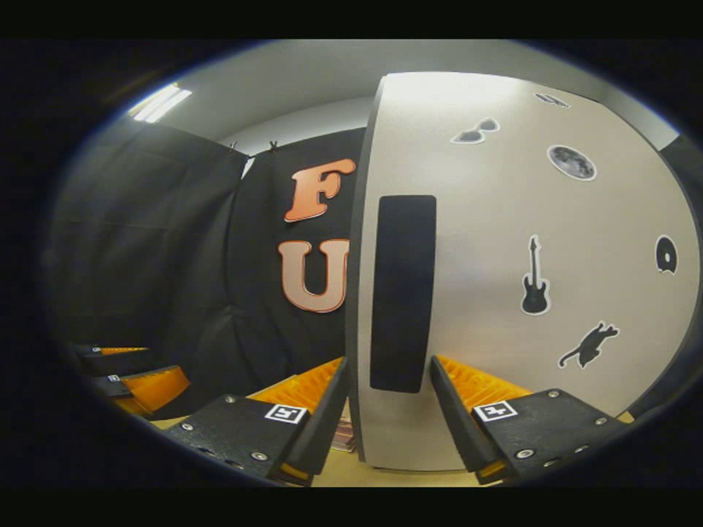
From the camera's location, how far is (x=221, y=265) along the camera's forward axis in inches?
36.14

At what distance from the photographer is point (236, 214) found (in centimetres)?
100.3

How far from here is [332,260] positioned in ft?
2.892

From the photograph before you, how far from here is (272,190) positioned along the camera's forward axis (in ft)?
3.354

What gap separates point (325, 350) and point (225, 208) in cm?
86.1

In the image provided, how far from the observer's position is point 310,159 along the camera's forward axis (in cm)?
101.4

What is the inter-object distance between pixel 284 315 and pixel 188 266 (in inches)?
19.39

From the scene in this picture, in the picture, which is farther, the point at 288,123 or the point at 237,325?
the point at 288,123

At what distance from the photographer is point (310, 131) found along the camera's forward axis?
1391mm

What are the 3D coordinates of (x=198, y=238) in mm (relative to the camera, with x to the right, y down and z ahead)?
(-657, -120, 826)

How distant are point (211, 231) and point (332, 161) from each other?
25.41 inches

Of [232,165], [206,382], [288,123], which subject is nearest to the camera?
[206,382]

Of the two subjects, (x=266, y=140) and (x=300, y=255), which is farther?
(x=266, y=140)

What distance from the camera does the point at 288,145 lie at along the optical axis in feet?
3.641

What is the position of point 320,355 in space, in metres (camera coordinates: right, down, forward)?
(-0.139, 0.424, 0.885)

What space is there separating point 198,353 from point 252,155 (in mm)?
1386

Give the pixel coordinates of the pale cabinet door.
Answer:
[540, 219]

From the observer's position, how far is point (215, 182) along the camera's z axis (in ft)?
3.033
